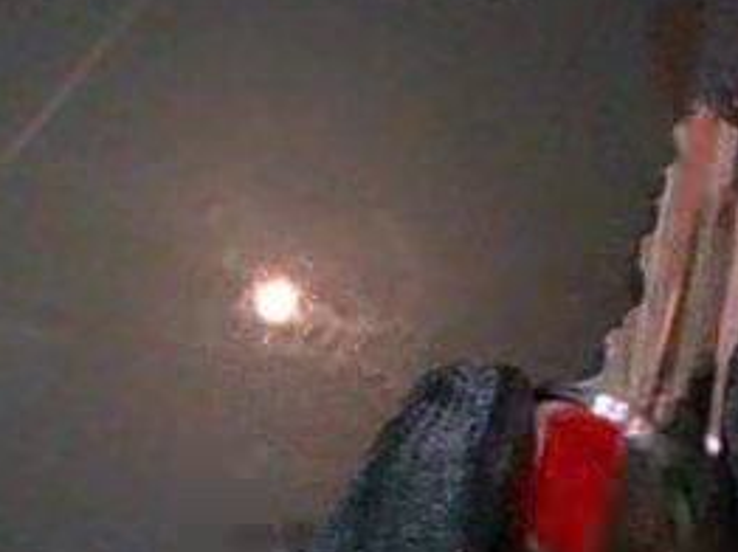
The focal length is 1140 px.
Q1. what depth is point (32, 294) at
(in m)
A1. Its depth is about 0.176 metres.

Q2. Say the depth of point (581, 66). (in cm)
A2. The depth is 16.8 centimetres.

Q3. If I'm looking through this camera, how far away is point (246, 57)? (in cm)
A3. It's roughly 18.0 centimetres from the lens.

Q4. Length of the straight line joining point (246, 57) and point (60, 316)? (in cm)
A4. approx 4.8 centimetres

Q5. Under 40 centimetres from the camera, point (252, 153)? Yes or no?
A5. Yes.

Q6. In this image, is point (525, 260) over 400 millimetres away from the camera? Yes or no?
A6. No.

